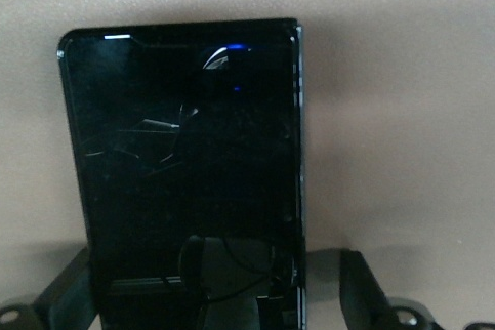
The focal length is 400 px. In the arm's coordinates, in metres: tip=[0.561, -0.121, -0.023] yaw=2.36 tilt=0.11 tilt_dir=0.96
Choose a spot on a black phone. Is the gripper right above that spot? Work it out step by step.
Black phone: pixel (183, 154)
Spot straight below the gripper: (227, 259)
Gap right in the image ≈ -0.010 m
Gap up in the image ≈ 0.056 m
Image right, in the arm's axes = (cos(yaw), sin(yaw)) = (cos(2.36), sin(2.36)) = (-0.710, 0.704)
Image up, in the arm's axes = (-sin(yaw), cos(yaw)) = (-0.704, -0.710)
Move = gap right × image right + gap up × image up = -0.010 × (-0.710, 0.704) + 0.056 × (-0.704, -0.710) = (-0.032, -0.047) m
Goal = tip + move = (0.561, -0.121) + (-0.032, -0.047) = (0.529, -0.168) m
Length of the move = √((-0.032)² + (-0.047)²) = 0.057 m
Lined up (within 0.02 m)? 0.057 ≥ 0.02, so no
